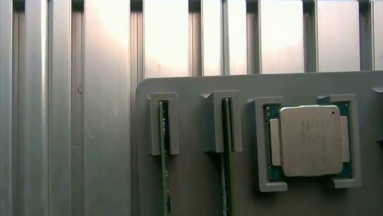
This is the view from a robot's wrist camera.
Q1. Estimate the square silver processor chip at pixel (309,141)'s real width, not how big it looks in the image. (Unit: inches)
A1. ~1.5 in

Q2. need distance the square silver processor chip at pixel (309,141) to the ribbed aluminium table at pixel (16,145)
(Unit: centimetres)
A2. ~18.8 cm

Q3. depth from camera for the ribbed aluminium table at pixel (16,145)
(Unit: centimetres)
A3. ~18.6 cm

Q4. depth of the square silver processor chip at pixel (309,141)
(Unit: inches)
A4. ~6.7 in

